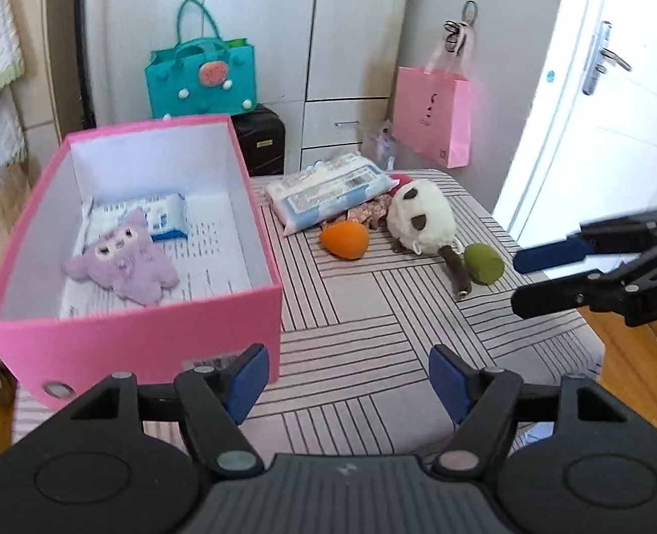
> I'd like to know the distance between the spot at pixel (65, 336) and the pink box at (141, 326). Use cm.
5.1 cm
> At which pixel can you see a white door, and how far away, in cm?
(622, 104), 79.7 cm
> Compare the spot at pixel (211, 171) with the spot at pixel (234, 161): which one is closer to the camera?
the spot at pixel (234, 161)
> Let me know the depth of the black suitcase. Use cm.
101.1 cm
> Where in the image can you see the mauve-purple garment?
I can't spot any mauve-purple garment.
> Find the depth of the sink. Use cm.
I can't spot any sink.
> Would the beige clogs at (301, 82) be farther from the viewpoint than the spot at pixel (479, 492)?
I don't see any beige clogs in this image.
